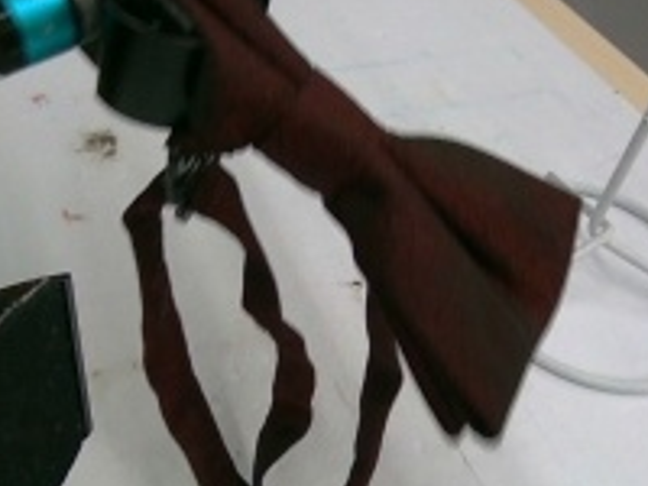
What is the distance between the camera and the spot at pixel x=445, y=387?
about 11.7 cm

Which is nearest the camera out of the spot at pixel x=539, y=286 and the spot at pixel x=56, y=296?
the spot at pixel x=56, y=296

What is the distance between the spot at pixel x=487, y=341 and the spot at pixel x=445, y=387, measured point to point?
about 1.0 cm

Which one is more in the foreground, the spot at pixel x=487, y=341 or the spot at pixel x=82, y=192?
the spot at pixel x=487, y=341

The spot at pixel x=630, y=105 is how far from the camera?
about 47.3 cm

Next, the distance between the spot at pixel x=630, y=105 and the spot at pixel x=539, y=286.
about 39.9 cm

